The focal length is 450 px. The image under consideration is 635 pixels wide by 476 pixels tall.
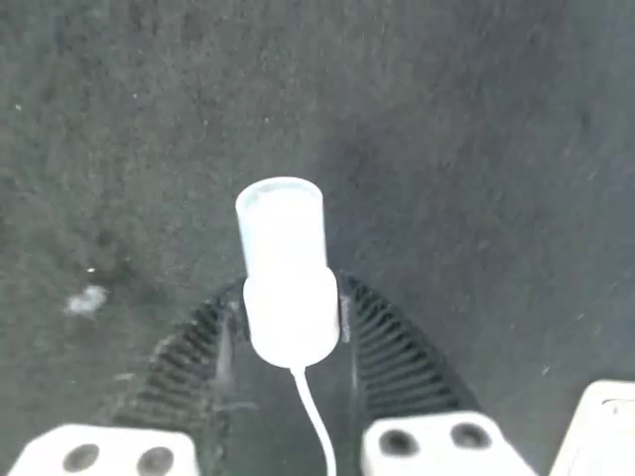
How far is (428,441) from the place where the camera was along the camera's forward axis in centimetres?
7.7

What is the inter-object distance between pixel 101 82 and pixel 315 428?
13.0cm

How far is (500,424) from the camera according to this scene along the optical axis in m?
0.18

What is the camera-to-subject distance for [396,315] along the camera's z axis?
0.364 feet

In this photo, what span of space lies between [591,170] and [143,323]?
16.2cm

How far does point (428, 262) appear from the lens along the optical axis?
6.15 inches

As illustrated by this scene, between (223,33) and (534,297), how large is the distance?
0.14m

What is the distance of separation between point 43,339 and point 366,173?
11.0 centimetres

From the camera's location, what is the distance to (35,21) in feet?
0.38

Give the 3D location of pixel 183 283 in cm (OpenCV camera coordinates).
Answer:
(-3.9, 1.6, 13.8)

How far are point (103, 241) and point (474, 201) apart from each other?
0.392ft

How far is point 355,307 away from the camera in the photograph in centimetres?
11.7

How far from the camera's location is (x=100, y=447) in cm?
7.4

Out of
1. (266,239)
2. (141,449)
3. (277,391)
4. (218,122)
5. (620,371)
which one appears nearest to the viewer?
(141,449)

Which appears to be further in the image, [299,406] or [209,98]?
[299,406]

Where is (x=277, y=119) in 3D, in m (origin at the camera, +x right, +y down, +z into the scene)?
(-0.010, -0.034, 0.134)

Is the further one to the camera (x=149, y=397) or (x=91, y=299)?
(x=91, y=299)

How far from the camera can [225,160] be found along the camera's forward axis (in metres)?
0.13

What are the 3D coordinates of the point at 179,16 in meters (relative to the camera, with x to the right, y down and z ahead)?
(-0.035, -0.058, 0.121)

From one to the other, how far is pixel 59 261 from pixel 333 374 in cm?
9.5

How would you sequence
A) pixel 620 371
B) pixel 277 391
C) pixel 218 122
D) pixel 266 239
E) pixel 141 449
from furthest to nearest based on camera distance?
pixel 620 371 → pixel 277 391 → pixel 218 122 → pixel 266 239 → pixel 141 449

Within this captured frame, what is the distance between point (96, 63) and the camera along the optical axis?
12.0 centimetres

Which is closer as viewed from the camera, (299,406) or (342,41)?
(342,41)
